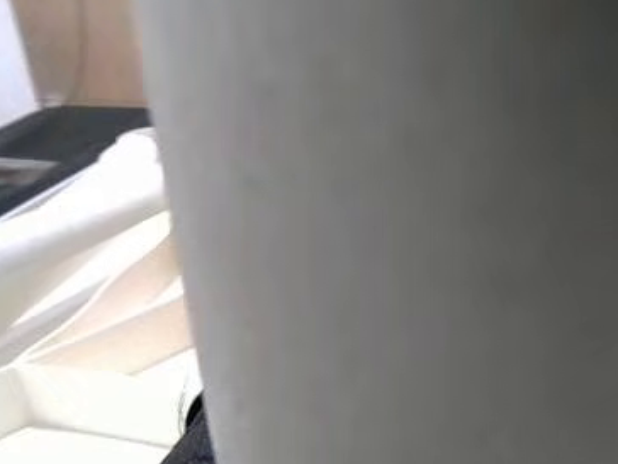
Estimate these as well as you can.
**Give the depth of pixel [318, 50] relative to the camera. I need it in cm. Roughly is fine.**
4 cm

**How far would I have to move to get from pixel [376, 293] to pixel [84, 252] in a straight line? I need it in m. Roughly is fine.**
0.40 m

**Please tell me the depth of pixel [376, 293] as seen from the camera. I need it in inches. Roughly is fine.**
2 in

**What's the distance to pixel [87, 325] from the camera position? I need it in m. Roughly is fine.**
0.34 m

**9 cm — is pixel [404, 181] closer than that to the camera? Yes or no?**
yes

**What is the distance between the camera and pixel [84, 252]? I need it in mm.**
418 mm

